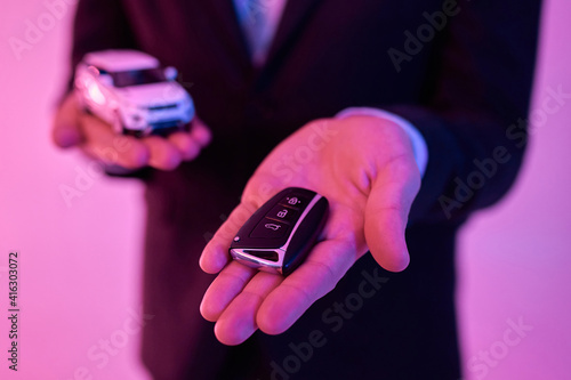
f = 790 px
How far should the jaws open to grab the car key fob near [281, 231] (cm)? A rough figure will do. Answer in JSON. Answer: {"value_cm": 4}
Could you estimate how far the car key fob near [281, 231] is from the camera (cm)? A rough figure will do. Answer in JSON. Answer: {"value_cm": 49}
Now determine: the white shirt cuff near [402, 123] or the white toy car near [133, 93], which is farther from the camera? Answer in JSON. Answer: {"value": "white toy car"}
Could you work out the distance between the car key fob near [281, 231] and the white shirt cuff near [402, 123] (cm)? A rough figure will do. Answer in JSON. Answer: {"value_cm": 12}
